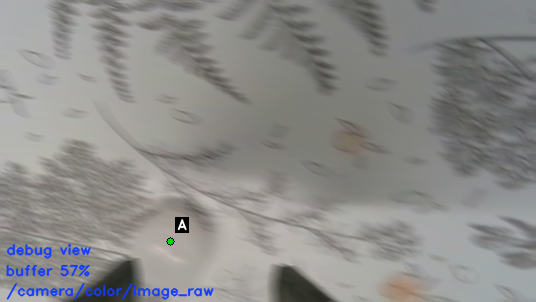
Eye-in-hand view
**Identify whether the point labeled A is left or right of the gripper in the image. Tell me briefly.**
left

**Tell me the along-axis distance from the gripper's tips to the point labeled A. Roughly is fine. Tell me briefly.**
0.03 meters.

